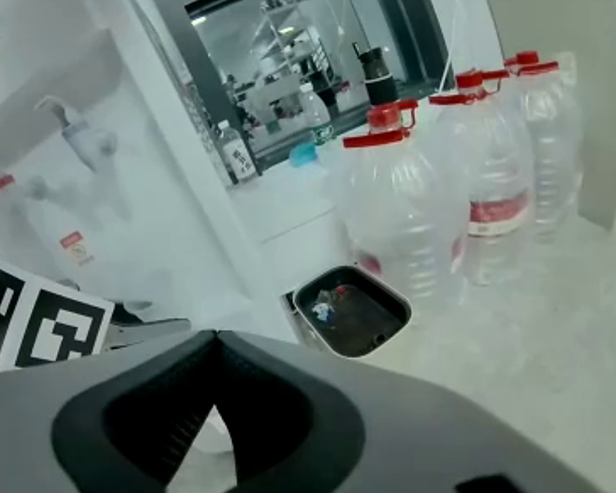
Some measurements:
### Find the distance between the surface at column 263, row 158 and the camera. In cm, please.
85.2

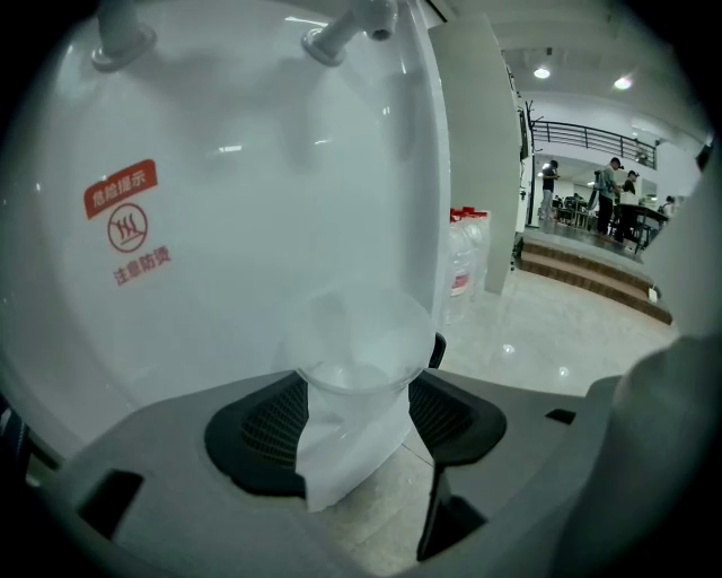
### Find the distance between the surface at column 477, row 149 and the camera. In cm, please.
68.5

